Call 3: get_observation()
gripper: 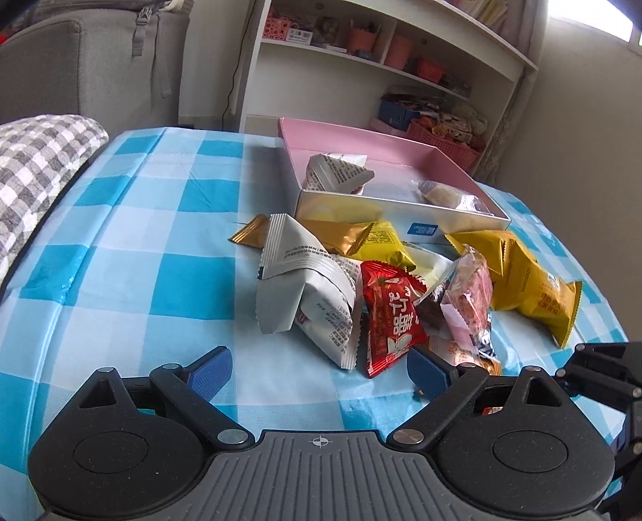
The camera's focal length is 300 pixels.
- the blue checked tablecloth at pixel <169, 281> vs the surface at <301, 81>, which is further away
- the surface at <301, 81>
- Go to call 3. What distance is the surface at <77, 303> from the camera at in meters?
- approximately 0.147 m
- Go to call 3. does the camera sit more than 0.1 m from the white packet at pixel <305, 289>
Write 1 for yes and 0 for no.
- 1
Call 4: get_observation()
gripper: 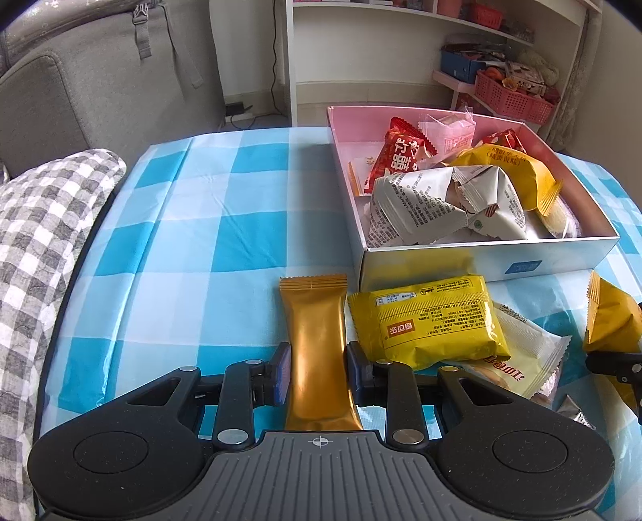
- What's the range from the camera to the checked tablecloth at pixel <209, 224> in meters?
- approximately 0.230 m
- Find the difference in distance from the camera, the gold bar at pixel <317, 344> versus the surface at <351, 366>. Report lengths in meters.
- approximately 0.029 m
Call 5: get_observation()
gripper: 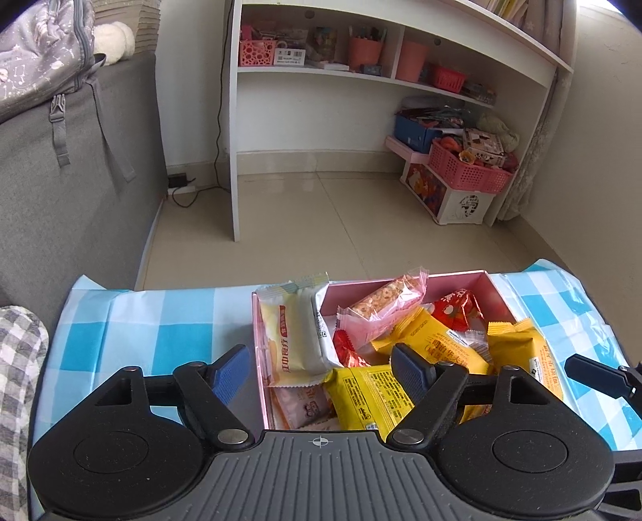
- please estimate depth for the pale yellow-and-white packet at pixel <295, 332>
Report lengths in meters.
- approximately 0.225 m
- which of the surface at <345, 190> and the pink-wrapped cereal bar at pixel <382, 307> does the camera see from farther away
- the surface at <345, 190>
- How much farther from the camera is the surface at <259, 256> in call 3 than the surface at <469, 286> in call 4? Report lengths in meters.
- 0.061 m
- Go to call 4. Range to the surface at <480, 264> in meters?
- approximately 0.177 m
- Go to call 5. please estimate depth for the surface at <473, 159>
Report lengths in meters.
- approximately 0.822 m
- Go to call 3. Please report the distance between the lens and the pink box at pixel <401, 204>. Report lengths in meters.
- approximately 0.251 m
